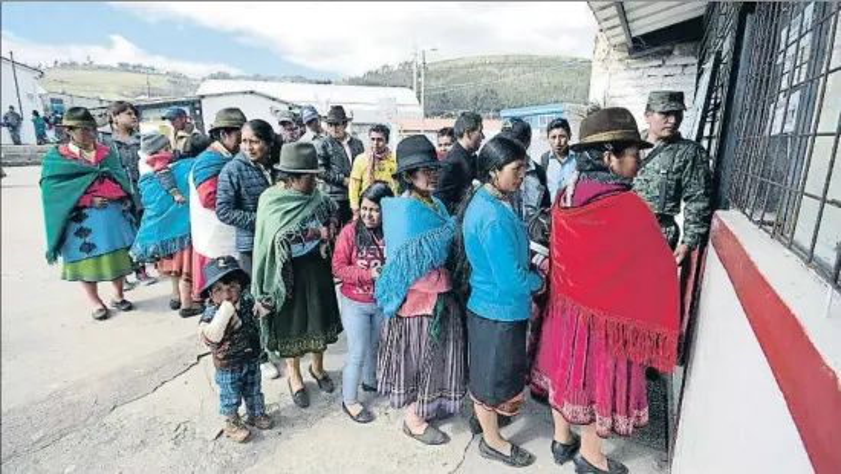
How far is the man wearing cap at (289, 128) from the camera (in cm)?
525.8
